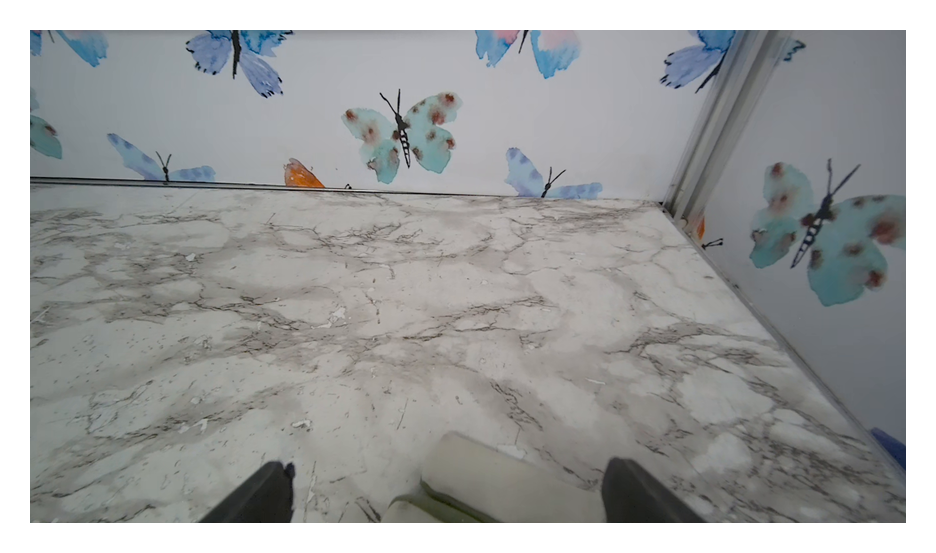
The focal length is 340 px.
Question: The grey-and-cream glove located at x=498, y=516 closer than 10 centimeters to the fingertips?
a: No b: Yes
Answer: b

